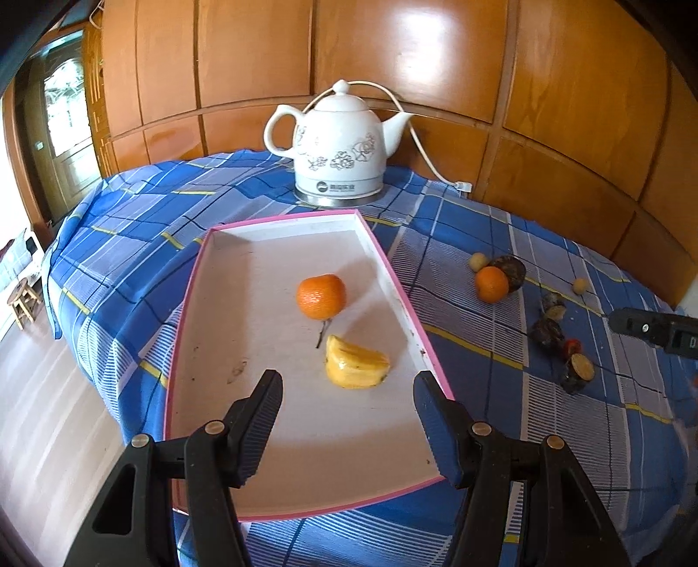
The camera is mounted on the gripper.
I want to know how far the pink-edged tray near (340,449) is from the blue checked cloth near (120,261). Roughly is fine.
About 16 inches.
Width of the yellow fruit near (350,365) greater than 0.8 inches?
yes
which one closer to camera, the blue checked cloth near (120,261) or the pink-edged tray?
The pink-edged tray is nearer.
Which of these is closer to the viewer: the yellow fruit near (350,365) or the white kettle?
It's the yellow fruit.
